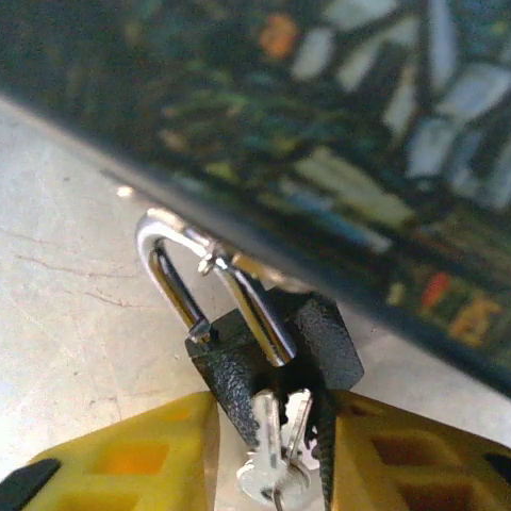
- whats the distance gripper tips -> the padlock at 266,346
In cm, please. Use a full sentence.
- The padlock at 266,346 is located 2.4 centimeters from the end effector's fingertips.
